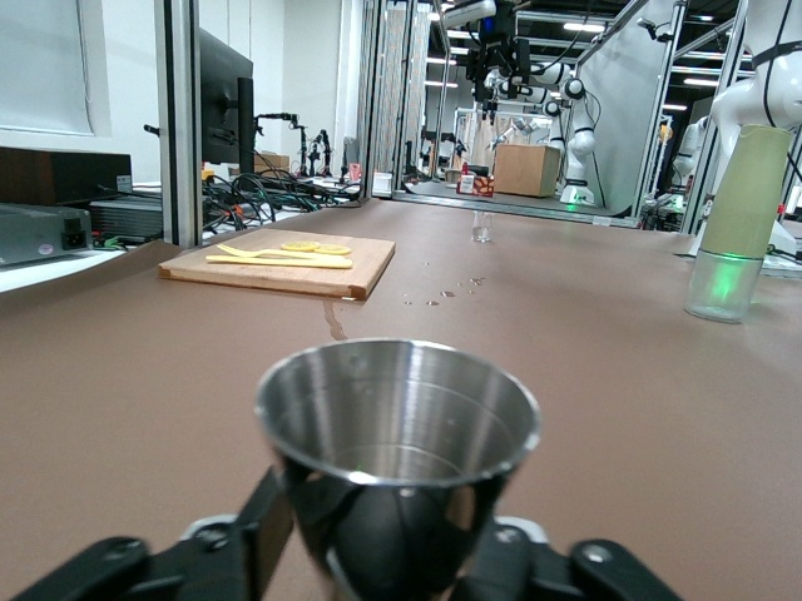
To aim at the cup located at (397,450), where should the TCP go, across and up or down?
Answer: 9 mm right; 30 mm up
